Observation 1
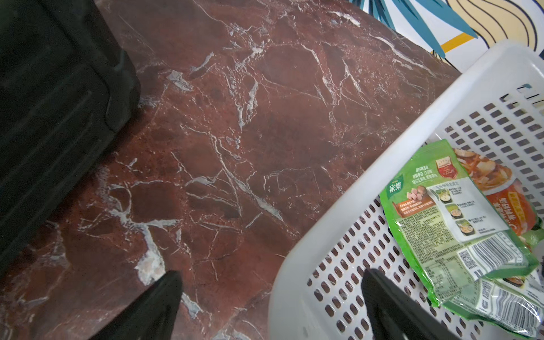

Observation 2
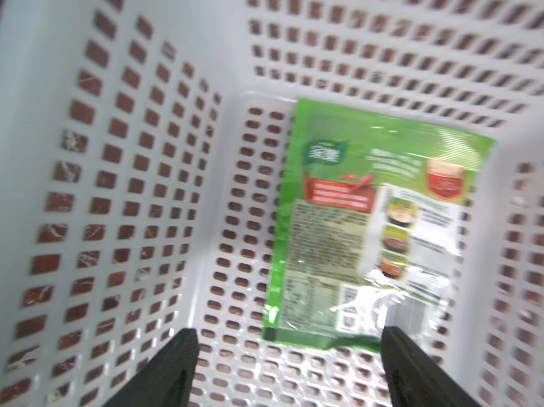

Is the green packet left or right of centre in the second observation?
Right

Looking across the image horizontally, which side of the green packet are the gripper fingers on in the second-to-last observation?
Left

